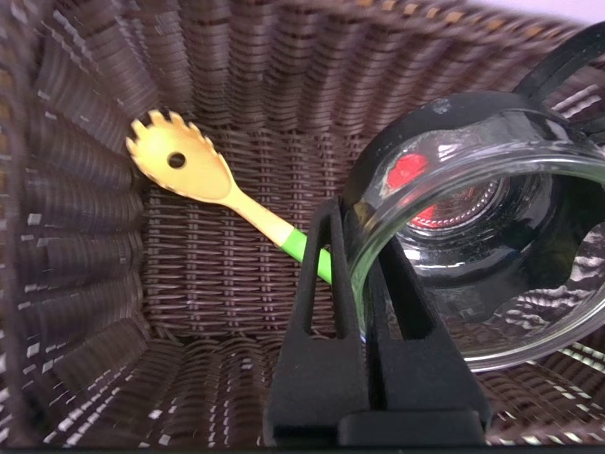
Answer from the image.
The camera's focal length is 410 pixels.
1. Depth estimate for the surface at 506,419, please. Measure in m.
0.185 m
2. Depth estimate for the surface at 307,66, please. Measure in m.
0.206 m
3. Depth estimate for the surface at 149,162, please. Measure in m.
0.227 m
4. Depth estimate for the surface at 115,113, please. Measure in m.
0.202 m
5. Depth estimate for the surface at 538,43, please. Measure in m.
0.188 m
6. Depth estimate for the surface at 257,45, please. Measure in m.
0.193 m
